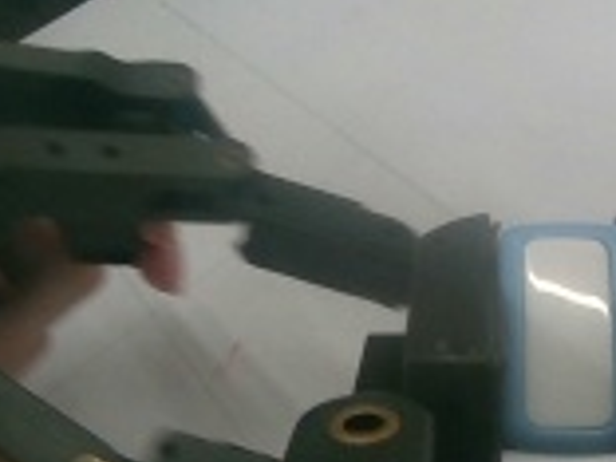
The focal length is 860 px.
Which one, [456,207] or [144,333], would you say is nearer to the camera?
[456,207]

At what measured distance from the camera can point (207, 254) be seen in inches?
12.20

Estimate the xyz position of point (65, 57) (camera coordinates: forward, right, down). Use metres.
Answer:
(0.191, -0.049, -0.036)

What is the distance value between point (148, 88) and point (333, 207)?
47 millimetres

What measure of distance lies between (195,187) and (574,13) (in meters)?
0.20

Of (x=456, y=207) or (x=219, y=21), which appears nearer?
(x=456, y=207)

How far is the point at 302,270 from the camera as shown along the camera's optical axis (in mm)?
190

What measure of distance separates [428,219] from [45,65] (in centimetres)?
13.2

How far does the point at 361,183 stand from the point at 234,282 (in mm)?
54

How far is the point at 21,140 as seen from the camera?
17.9cm

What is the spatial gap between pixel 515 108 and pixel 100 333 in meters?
0.16

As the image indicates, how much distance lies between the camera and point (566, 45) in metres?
0.31

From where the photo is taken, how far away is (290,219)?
0.18 m

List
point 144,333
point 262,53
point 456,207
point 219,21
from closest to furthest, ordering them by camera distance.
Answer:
point 456,207 < point 144,333 < point 262,53 < point 219,21

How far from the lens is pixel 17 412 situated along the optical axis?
15.3 centimetres

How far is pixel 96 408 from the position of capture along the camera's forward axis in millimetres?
283

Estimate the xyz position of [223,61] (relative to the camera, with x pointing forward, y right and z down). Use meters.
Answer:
(0.397, -0.035, -0.075)

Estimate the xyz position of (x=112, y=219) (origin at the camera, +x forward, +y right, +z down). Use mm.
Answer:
(190, -39, -2)

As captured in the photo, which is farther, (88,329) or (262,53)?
(262,53)

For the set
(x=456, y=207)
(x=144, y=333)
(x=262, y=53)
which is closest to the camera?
(x=456, y=207)

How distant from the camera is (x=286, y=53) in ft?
1.25

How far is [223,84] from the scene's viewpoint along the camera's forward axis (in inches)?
15.08

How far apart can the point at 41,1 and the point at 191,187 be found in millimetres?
1045
